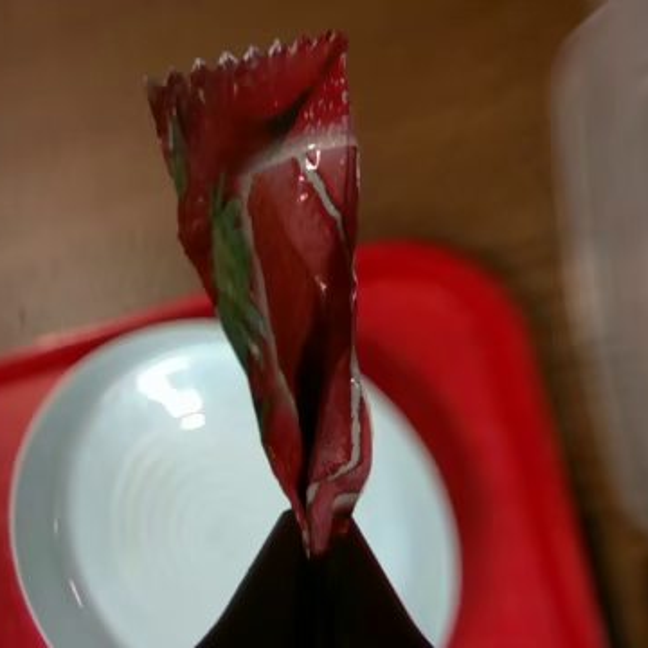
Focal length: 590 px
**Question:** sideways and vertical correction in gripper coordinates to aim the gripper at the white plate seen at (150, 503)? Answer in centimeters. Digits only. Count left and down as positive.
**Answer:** +7.1, +10.1

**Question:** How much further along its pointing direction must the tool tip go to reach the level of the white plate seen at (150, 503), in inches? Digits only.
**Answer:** 4.8

